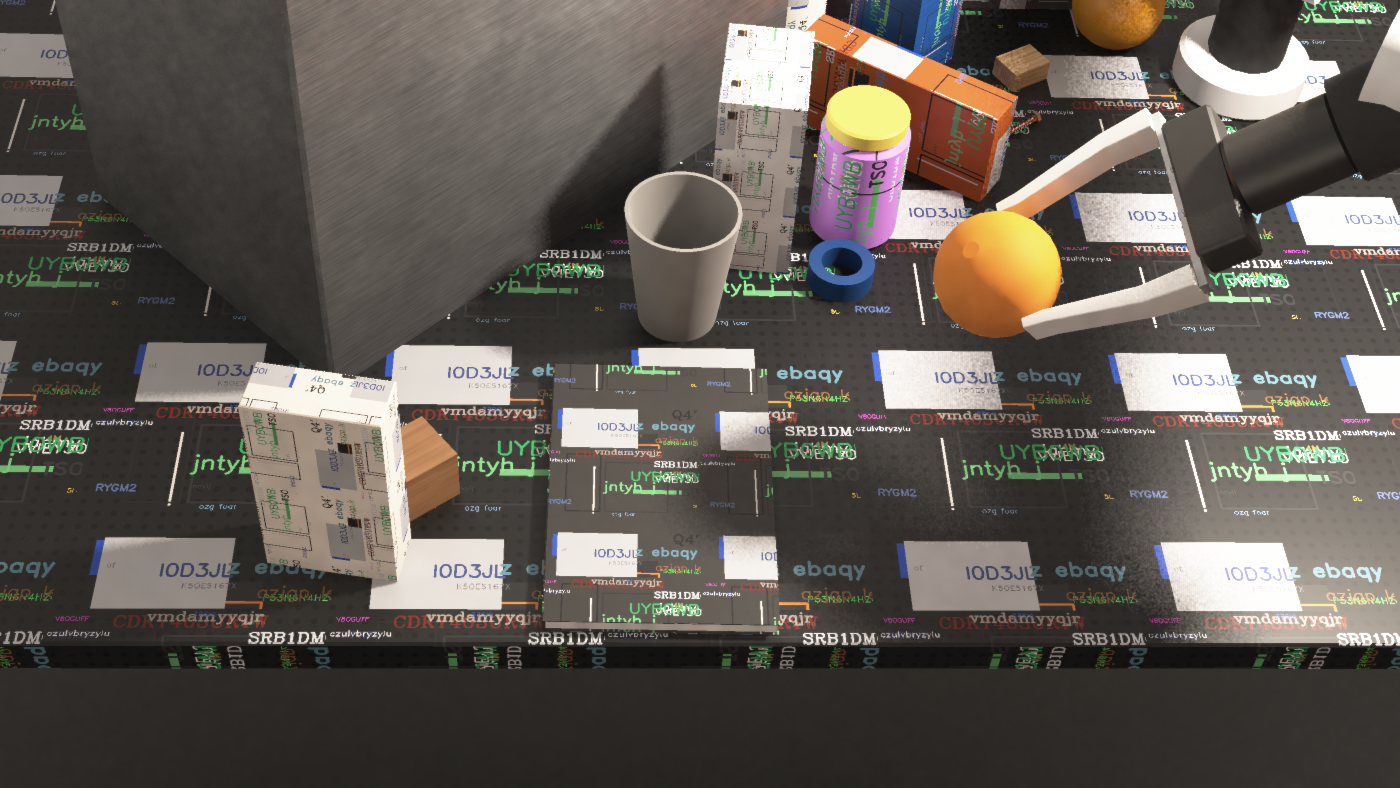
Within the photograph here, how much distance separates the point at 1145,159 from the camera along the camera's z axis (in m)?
1.625

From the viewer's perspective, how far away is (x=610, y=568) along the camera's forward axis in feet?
4.240

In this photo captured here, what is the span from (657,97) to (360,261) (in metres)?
0.301

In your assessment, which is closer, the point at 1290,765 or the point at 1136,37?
the point at 1136,37

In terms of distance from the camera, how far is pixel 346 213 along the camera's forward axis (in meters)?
1.300

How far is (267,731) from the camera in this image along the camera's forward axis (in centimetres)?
206.5

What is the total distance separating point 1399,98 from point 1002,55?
0.603 meters

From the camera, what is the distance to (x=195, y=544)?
51.26 inches

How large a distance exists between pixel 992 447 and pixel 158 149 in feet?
2.119

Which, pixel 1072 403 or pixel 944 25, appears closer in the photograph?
pixel 1072 403

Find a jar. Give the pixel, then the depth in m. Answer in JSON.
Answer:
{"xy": [860, 166], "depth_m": 1.458}

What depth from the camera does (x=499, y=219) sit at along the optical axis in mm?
1440

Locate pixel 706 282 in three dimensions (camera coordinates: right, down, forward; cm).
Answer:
(0.5, -8.2, 140.1)

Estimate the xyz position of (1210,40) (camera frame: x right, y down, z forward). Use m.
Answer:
(0.446, -0.309, 1.672)

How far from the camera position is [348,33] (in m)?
1.202

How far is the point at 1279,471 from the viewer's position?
139.8cm

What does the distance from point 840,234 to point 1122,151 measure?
12.50 inches

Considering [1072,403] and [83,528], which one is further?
[1072,403]
